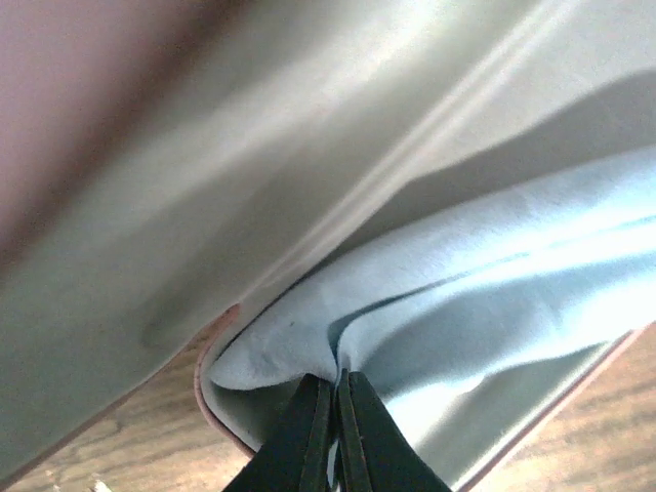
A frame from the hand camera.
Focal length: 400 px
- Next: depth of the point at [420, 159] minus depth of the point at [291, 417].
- Depth difference is 22 mm.
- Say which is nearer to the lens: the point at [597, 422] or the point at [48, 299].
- the point at [48, 299]
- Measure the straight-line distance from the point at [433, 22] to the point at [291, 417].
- roughly 82 mm
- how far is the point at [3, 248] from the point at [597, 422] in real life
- It's about 149 mm.
